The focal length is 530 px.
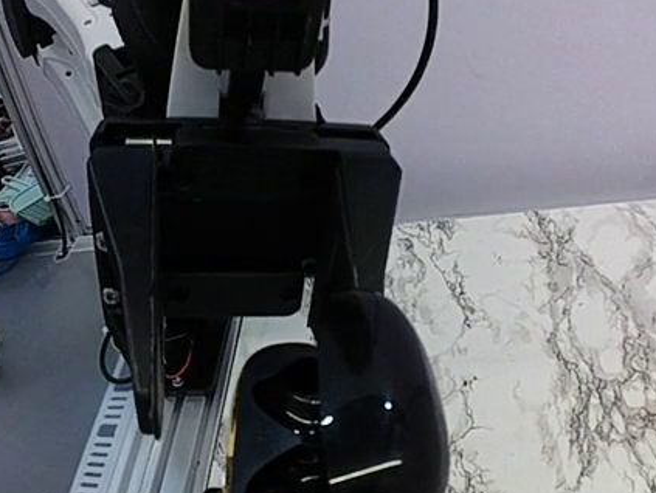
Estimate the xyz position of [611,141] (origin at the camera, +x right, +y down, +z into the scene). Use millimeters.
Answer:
(386, -139, 648)

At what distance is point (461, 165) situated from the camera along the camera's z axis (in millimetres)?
676

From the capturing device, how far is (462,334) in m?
0.494

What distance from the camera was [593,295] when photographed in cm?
50.5

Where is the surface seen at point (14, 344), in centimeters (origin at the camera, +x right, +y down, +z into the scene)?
(-37.5, 12.1, 55.9)

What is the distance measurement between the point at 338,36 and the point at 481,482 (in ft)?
1.579

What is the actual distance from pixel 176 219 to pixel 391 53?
48.8cm

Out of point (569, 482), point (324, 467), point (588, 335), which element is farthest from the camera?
point (588, 335)

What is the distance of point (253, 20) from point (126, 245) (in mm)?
69

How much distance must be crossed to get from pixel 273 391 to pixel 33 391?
521mm

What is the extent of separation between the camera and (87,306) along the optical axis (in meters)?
0.604

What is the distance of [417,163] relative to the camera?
26.65 inches

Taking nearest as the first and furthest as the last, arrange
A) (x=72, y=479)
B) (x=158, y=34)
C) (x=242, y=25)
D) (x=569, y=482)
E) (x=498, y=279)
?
(x=242, y=25) < (x=158, y=34) < (x=569, y=482) < (x=72, y=479) < (x=498, y=279)

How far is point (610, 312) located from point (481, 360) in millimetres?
149

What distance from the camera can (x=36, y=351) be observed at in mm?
548

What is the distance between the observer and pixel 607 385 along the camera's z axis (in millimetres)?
417

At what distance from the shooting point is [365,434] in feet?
0.233

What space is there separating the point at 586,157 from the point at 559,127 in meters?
0.065

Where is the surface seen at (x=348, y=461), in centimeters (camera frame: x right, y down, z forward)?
(0.3, 2.9, 6.9)

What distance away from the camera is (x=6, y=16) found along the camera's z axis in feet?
1.286

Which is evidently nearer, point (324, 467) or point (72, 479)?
point (324, 467)

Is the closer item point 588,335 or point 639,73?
point 588,335

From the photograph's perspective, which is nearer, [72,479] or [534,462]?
[534,462]
